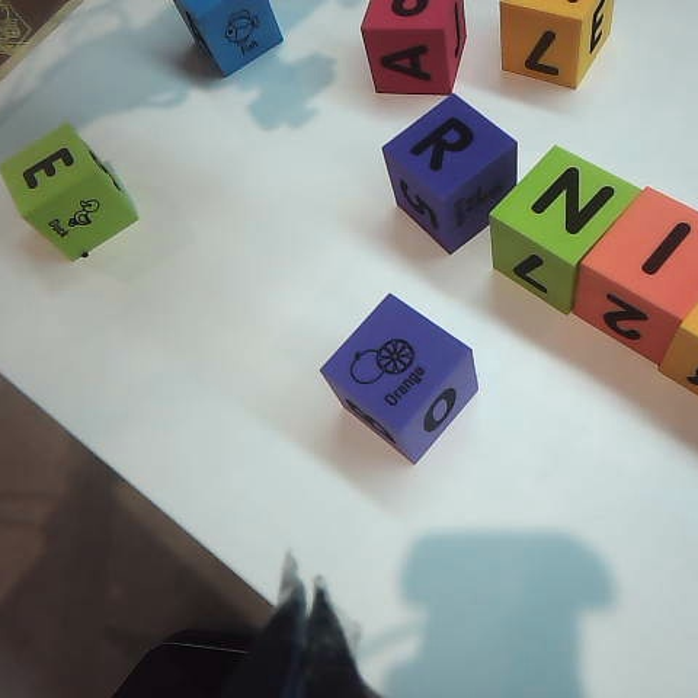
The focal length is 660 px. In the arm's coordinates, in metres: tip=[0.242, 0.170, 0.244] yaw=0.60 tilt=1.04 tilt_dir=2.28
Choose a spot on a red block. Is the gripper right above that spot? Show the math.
Red block: pixel (412, 44)
Where the gripper would land: (450, 668)
Gap right in the picture ~ -0.005 m
Gap up in the picture ~ 0.337 m
Picture right, in the arm's axes = (cos(yaw), sin(yaw)) = (cos(0.60), sin(0.60)) = (0.825, 0.565)
Picture up, in the arm's axes = (-sin(yaw), cos(yaw)) = (-0.565, 0.825)
Move = gap right * picture right + gap up * picture up = -0.005 * (0.825, 0.565) + 0.337 * (-0.565, 0.825) = (-0.195, 0.275) m
Goal = tip + move = (0.242, 0.170) + (-0.195, 0.275) = (0.047, 0.445) m
Distance to move = sqrt((-0.195)**2 + 0.275**2) = 0.337 m
Lined up (within 0.02 m)? 0.337 >= 0.02, so no
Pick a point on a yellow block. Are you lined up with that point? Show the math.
Yellow block: pixel (557, 37)
Where the gripper would land: (450, 668)
Gap right in the picture ~ 0.079 m
Gap up in the picture ~ 0.329 m
Picture right, in the arm's axes = (cos(yaw), sin(yaw)) = (cos(0.60), sin(0.60)) = (0.825, 0.565)
Picture up, in the arm's axes = (-sin(yaw), cos(yaw)) = (-0.565, 0.825)
Move = gap right * picture right + gap up * picture up = 0.079 * (0.825, 0.565) + 0.329 * (-0.565, 0.825) = (-0.121, 0.316) m
Goal = tip + move = (0.242, 0.170) + (-0.121, 0.316) = (0.121, 0.486) m
Distance to move = sqrt((-0.121)**2 + 0.316**2) = 0.338 m
Lined up (within 0.02 m)? 0.338 >= 0.02, so no
